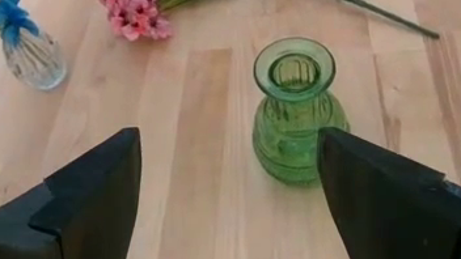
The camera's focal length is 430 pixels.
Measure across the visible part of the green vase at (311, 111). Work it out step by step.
Real size ≈ 6.4 cm
Endpoints: (257, 110), (344, 112)
Size in pixels = √((344 - 257)² + (112 - 110)²) = 87 px
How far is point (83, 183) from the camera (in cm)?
7.5
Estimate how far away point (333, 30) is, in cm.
44.7
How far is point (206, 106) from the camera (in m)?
0.429
